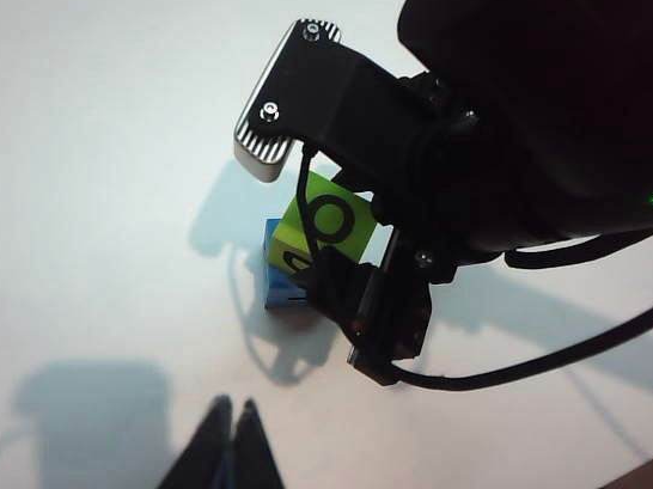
In which direction and by how much should the end effector translate sideways to align with the green block seen at column 343, row 220 (metres)?
right by 0.039
Is the green block seen at column 343, row 220 still farther away than 0.09 m along the line the tool tip is pointing?
yes
Along the tool's pointing axis, how far past the tip is the blue block seen at column 282, row 294 (metres)? Just the number.
0.225
Determine the left-right offset of the blue block seen at column 282, row 294 from the fingertips. Use metres.
right by 0.003
